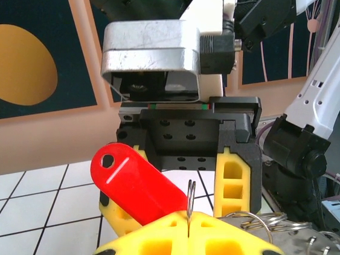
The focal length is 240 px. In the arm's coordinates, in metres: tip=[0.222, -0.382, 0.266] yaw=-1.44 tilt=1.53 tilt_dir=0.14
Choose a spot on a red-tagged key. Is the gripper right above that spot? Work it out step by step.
Red-tagged key: pixel (137, 187)
Spot straight below the gripper: (189, 223)
Gap right in the picture ≈ -0.023 m
Gap up in the picture ≈ 0.021 m
Picture right, in the arm's axes = (cos(yaw), sin(yaw)) = (cos(-1.44), sin(-1.44)) = (0.130, -0.991)
Picture up, in the arm's axes = (-sin(yaw), cos(yaw)) = (0.991, 0.130)
Move = gap right × picture right + gap up × picture up = -0.023 × (0.130, -0.991) + 0.021 × (0.991, 0.130) = (0.018, 0.026) m
Goal = tip + move = (0.222, -0.382) + (0.018, 0.026) = (0.240, -0.356) m
Length of the move = √(0.018² + 0.026²) = 0.032 m
Lined up (within 0.02 m)? 0.032 ≥ 0.02, so no
